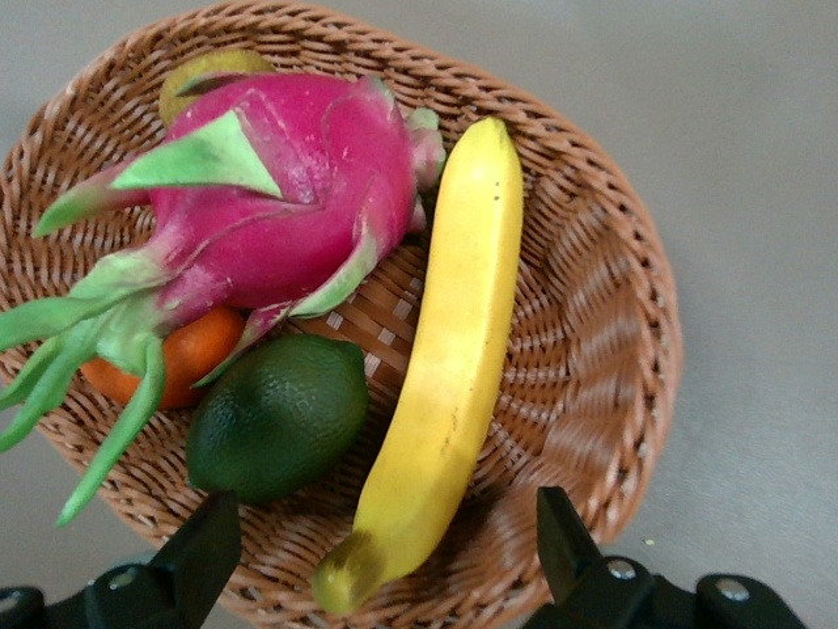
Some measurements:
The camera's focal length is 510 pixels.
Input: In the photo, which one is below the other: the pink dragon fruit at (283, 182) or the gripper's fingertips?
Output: the gripper's fingertips
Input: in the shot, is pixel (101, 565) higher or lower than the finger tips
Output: lower
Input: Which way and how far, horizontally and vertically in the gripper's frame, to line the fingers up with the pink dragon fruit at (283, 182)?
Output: left: 3.9 centimeters and up: 10.5 centimeters
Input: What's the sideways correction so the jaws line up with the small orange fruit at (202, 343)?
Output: left: 8.2 centimeters
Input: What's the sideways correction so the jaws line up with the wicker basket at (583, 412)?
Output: right: 7.9 centimeters
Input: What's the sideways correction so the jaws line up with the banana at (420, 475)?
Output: right: 1.1 centimeters
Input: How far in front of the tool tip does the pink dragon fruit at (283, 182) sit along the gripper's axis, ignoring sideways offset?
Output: 3.3 centimeters
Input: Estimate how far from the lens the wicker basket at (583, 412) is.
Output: 21.1 centimeters
